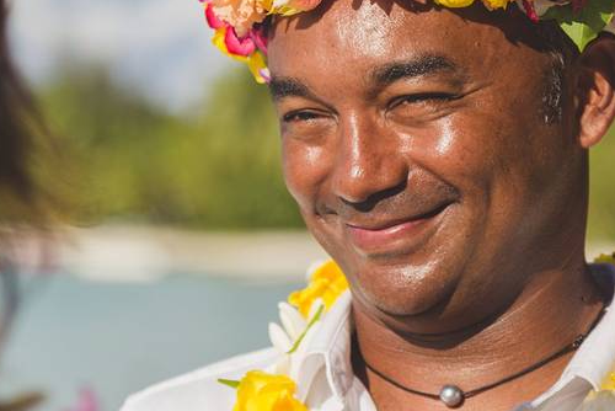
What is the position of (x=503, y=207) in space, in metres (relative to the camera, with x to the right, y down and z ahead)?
(0.37, 0.00, 2.78)

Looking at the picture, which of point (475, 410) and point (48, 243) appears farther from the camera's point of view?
point (475, 410)

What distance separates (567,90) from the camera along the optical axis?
2.89 m

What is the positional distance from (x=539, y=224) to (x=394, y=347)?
399mm

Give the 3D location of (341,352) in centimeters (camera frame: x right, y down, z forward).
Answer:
(7, 30, 298)

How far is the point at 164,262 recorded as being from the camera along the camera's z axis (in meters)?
39.9

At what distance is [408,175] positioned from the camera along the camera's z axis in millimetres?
2772

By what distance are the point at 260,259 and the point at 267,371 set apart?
119ft

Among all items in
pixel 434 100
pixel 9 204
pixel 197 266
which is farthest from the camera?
pixel 197 266

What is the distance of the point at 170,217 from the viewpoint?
50952mm

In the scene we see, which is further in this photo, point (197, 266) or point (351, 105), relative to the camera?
point (197, 266)

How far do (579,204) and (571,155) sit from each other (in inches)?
4.2

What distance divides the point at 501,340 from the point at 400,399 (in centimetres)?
25

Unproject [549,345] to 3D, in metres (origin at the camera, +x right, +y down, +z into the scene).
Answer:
(0.47, 0.27, 2.86)

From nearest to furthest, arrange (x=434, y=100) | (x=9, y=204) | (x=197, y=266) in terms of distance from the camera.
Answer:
(x=9, y=204), (x=434, y=100), (x=197, y=266)

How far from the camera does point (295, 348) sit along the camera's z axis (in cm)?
306

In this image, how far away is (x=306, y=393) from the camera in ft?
9.78

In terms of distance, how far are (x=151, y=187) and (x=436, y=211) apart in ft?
162

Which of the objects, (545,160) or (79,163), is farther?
(545,160)

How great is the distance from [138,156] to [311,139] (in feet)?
174

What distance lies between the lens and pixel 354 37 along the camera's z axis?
2.78 m

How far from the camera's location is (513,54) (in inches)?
110

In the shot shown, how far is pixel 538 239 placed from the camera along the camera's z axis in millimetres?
2817
